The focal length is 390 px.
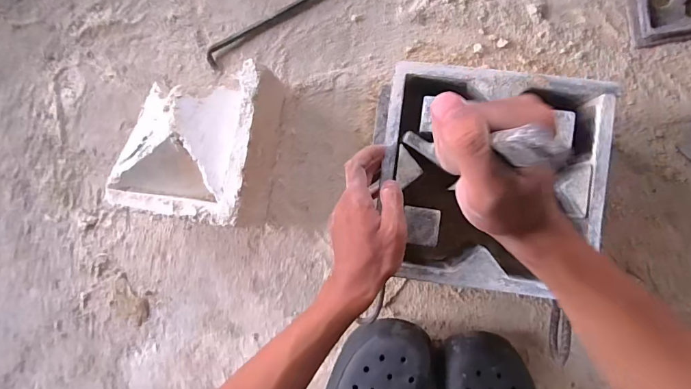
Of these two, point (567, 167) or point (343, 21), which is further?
point (343, 21)

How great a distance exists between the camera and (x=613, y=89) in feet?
1.262

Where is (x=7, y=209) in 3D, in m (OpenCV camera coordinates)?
(-0.513, 0.021, 0.608)

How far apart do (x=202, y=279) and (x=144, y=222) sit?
0.391 ft

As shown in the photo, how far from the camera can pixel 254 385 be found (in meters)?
0.321

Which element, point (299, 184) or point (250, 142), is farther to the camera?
point (299, 184)

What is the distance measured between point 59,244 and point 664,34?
2.944 ft

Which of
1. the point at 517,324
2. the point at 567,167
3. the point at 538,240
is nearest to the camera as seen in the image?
the point at 538,240

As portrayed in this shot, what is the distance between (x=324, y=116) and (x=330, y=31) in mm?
121

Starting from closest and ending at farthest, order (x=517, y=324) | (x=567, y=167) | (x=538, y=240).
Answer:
(x=538, y=240)
(x=567, y=167)
(x=517, y=324)

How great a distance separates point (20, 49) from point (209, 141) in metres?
0.387

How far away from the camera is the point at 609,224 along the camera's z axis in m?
0.516

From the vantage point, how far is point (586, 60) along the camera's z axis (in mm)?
509

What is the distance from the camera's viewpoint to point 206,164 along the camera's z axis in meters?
0.472

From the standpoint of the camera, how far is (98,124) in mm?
594

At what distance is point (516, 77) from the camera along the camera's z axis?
399 millimetres

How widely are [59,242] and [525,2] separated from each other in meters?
0.754

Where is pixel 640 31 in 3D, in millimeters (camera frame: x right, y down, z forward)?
(385, -212, 492)

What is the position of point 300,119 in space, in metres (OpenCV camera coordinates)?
(-0.063, -0.107, 0.553)

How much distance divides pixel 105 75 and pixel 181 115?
0.214 m

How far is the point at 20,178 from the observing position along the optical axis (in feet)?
1.984

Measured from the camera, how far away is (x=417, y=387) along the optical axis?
472mm

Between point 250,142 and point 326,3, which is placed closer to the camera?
point 250,142
